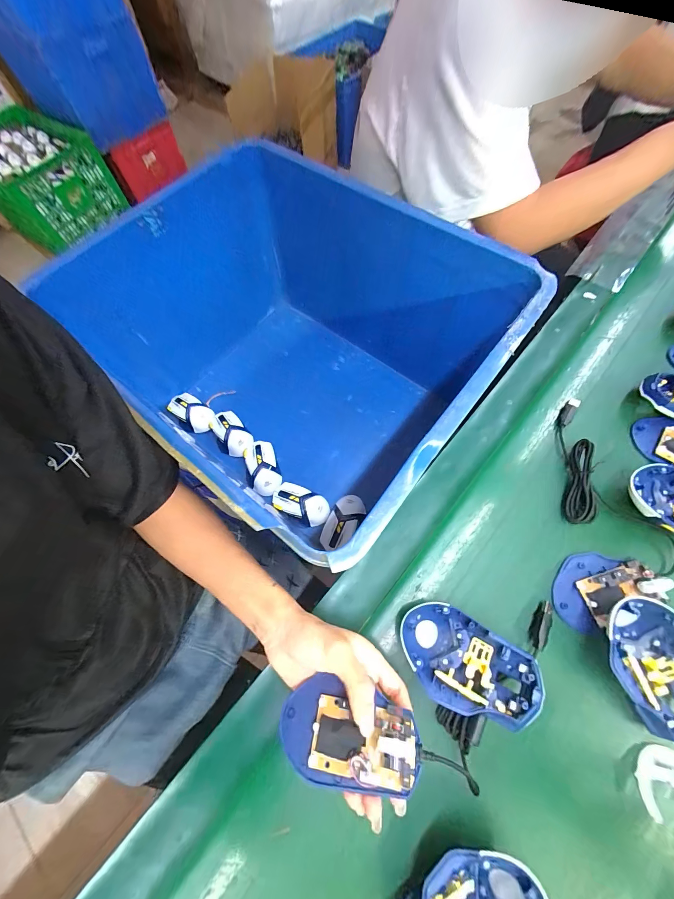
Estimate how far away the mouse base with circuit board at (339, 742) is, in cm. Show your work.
Endpoints: (279, 736), (418, 736)
True span ≈ 11.1 cm
Apparent span = 418 - 279 = 139 px
Focal length ≈ 310 px
Depth = focal length * true span / apparent span = 310 * 11.1 / 139 = 24.8 cm
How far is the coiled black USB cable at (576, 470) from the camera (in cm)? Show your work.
Endpoints: (570, 399), (580, 524)
True span ≈ 15.1 cm
Apparent span = sqrt((580 - 570)^2 + (524 - 399)^2) = 125 px
Depth = focal length * true span / apparent span = 310 * 15.1 / 125 = 37.4 cm
